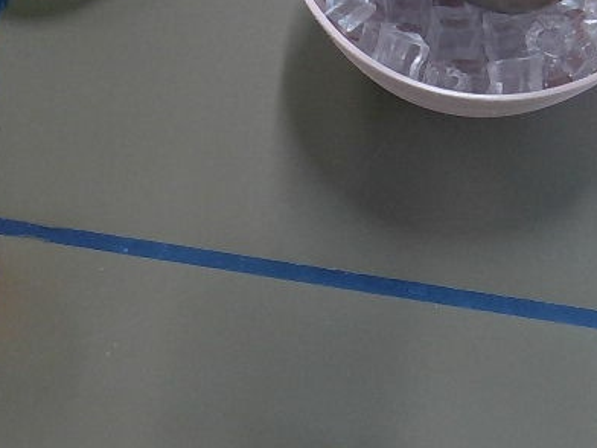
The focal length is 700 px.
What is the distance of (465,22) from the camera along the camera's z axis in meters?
0.36

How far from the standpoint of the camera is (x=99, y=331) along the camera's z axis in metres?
0.41

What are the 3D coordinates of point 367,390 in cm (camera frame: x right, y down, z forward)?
(3.8, 9.2, 38.1)

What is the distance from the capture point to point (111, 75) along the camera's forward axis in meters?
0.44

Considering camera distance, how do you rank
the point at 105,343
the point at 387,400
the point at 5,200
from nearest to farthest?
the point at 387,400 → the point at 105,343 → the point at 5,200

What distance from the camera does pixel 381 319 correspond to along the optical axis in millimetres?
388

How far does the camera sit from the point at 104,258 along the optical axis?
0.42 meters

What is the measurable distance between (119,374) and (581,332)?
0.26m

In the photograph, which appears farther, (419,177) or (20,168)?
(20,168)

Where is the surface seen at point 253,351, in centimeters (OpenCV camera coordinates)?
(-2.5, 7.1, 39.5)

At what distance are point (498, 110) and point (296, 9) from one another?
159 mm

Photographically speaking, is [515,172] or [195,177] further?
[195,177]

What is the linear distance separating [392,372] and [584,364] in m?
0.10

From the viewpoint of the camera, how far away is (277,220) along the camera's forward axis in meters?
0.41

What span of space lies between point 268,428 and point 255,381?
0.03m

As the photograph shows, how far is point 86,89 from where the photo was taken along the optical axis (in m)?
0.44

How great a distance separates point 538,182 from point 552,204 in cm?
1.5

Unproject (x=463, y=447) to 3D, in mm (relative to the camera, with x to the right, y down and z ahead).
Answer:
(88, 120, 368)

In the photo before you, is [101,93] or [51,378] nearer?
[51,378]

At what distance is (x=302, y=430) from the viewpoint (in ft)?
1.25

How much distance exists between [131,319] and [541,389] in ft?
0.76

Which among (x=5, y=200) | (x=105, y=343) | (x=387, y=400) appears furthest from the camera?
(x=5, y=200)

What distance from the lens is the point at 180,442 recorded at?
0.39 metres
